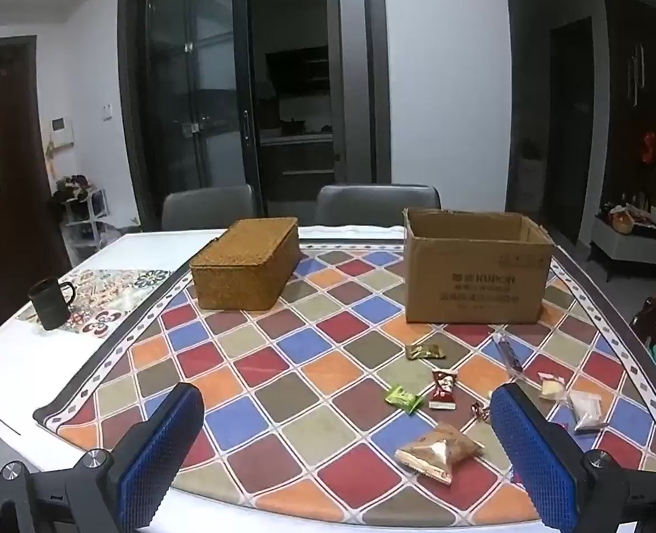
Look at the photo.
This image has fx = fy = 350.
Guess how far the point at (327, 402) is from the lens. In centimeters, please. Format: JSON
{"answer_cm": 41.4}
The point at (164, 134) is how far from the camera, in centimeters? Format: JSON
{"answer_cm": 186.4}
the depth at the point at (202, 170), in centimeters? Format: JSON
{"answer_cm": 193.5}
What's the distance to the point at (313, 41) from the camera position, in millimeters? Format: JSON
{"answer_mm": 3109}
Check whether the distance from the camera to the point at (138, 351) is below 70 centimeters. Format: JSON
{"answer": true}
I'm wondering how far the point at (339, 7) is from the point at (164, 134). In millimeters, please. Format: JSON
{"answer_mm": 1256}
